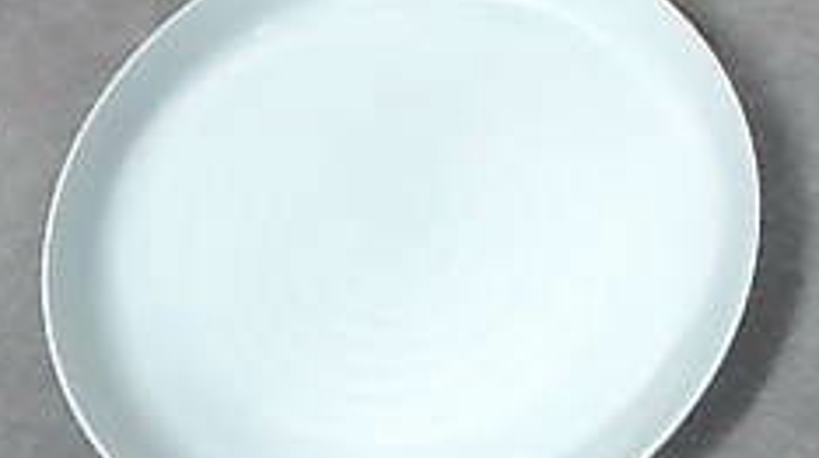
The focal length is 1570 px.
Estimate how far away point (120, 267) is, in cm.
43.0
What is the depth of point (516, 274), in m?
0.394
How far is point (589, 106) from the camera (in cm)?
41.0
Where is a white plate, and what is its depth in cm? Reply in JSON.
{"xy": [407, 246], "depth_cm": 40.8}
